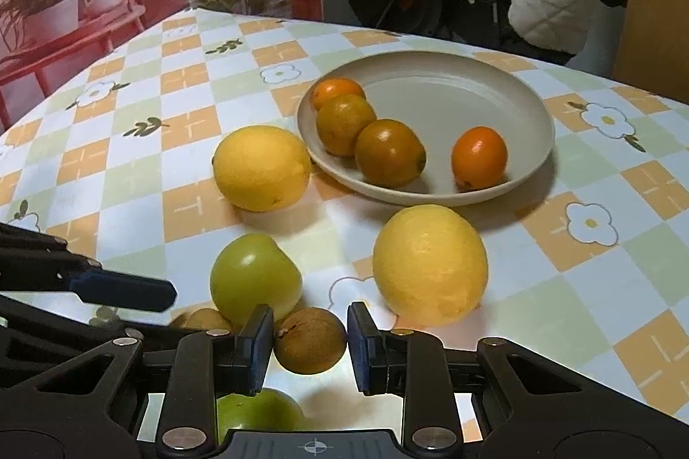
Prompt: need width of the large yellow fruit at (429, 254)
Response: 54 mm

Prompt: Measure how far the large yellow fruit at (429, 254) and the beige plate at (442, 95) are from each other.
Response: 214 mm

Prompt: Can you tell me which is farther away, the green apple at (251, 272) or the beige plate at (442, 95)?
Response: the beige plate

